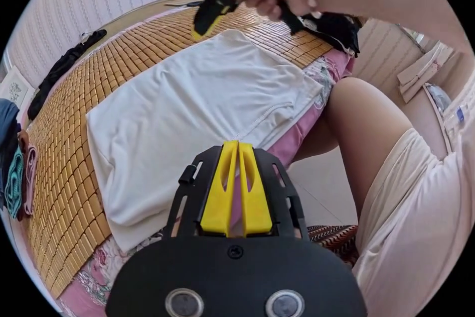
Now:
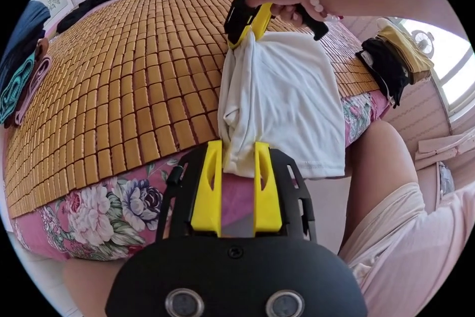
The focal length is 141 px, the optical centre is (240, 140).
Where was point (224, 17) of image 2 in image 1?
[164, 53]
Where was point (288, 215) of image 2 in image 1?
on the gripper
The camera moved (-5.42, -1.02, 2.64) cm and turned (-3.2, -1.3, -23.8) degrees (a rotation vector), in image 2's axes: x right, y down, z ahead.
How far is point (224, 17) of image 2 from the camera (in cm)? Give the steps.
Same point in image 1: (164, 53)
Lens distortion: too large to triangulate
Depth ≈ 34.7 cm
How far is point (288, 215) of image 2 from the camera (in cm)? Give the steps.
Same point in image 1: it moves with the camera, so can't triangulate
Depth ≈ 6.5 cm
